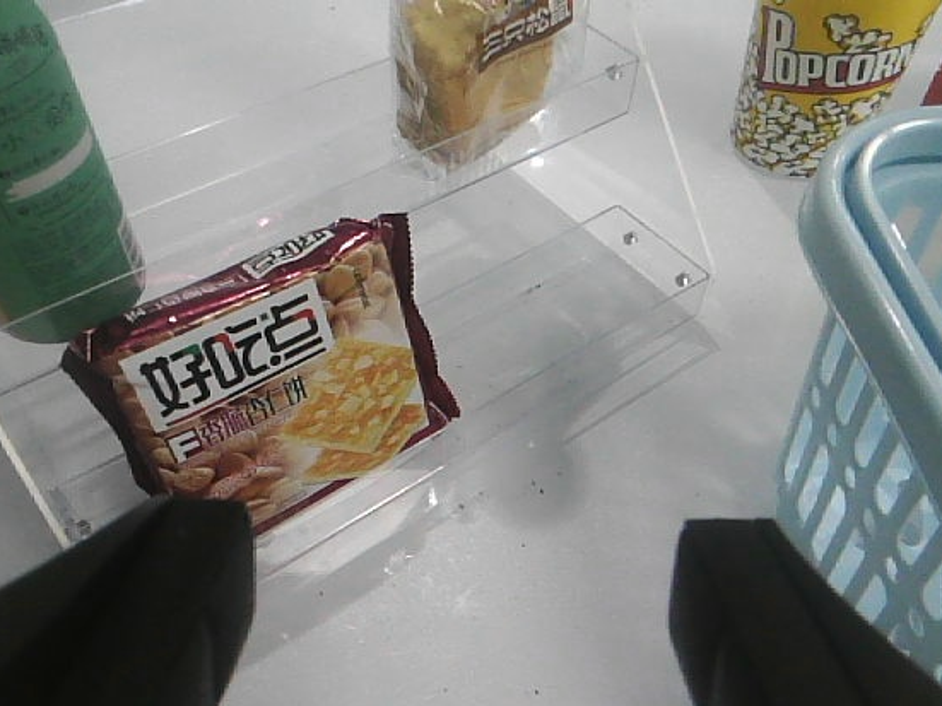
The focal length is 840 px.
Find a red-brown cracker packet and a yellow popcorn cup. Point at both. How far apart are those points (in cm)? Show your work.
Red-brown cracker packet: at (276, 380), depth ≈ 34.5 cm
Yellow popcorn cup: at (826, 60), depth ≈ 50.5 cm
Offset across the image ≈ 34.8 cm
Depth offset = 50.5 − 34.5 = 16.0 cm
Straight-line distance = √(offset across the image² + depth offset²) = √(34.8² + 16.0²) = 38.3 cm
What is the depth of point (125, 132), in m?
0.61
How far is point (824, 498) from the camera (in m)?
0.35
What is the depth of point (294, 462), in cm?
37.3
